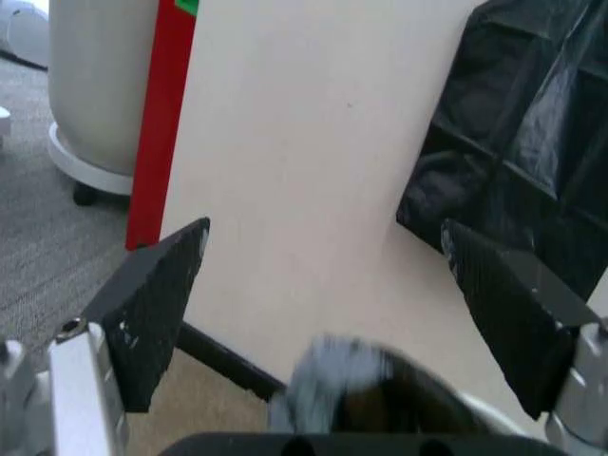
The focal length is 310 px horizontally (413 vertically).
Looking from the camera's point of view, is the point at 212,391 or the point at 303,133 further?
the point at 212,391

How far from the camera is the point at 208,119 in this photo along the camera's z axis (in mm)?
544

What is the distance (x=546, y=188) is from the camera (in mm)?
425

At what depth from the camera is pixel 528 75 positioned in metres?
0.403

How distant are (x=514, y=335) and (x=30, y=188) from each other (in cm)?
112.5

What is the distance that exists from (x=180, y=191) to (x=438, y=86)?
0.472 metres

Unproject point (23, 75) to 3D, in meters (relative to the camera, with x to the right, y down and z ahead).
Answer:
(-1.226, -0.517, 1.338)

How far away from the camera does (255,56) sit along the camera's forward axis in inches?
19.83

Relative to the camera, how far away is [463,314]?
1.758ft

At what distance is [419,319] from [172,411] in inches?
18.60

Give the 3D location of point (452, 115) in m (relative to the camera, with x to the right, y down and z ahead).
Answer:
(0.221, -0.128, 0.447)

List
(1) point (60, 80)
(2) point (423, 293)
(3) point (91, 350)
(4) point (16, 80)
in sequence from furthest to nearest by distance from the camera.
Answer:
(4) point (16, 80) > (1) point (60, 80) > (2) point (423, 293) > (3) point (91, 350)

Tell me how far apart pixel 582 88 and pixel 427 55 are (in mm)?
196

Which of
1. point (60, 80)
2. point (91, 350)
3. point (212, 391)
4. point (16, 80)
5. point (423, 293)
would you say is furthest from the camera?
point (16, 80)

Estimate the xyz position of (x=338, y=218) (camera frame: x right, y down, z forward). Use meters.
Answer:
(0.064, -0.017, 0.541)

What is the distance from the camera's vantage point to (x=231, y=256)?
0.601 m

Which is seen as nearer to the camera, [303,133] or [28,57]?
[303,133]

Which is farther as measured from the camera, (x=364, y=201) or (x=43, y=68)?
(x=43, y=68)

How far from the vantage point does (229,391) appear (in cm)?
64.2

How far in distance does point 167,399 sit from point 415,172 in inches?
21.36

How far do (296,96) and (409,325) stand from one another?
14.34 inches

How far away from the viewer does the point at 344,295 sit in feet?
1.881

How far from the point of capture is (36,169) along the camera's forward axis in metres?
0.917
